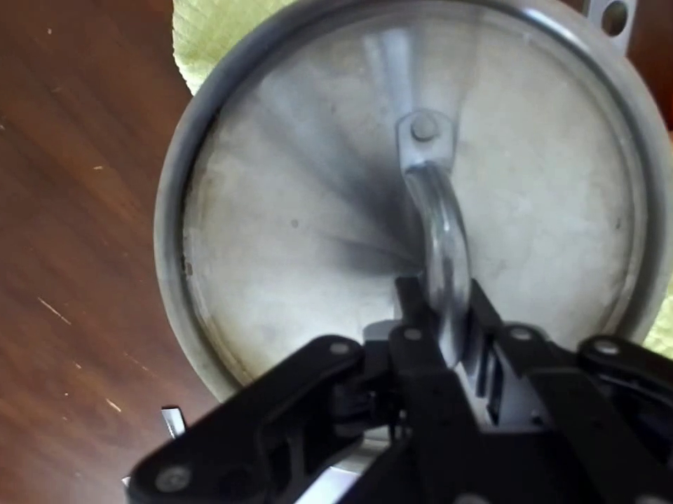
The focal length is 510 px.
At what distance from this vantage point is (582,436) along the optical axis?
0.278ft

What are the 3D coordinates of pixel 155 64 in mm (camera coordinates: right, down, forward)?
(-129, -134, 369)

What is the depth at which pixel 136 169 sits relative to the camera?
0.411m

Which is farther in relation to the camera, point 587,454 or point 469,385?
point 469,385

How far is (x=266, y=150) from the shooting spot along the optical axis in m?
0.187

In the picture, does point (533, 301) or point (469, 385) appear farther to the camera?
point (533, 301)

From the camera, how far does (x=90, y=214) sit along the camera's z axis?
435 mm

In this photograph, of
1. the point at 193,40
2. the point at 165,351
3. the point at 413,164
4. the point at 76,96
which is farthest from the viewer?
the point at 165,351

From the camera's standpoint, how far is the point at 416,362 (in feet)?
0.374

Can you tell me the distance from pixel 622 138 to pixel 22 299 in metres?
0.503

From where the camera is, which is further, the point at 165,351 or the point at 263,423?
the point at 165,351

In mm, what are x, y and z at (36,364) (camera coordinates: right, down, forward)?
(-301, 113, 523)

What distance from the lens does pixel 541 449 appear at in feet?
0.297

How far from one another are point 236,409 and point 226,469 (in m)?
0.015

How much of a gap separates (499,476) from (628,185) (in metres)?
0.157

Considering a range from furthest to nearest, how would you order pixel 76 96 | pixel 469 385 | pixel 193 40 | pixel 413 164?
pixel 76 96
pixel 193 40
pixel 413 164
pixel 469 385

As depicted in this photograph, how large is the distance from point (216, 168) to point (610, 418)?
0.150m

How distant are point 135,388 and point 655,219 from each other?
0.490m

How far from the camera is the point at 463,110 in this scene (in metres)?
0.180

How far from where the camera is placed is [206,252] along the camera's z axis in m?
0.199

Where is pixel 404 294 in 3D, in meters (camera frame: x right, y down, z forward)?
(0.021, 0.013, 0.154)

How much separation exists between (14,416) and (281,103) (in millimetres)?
554

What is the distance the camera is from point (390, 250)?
0.620ft
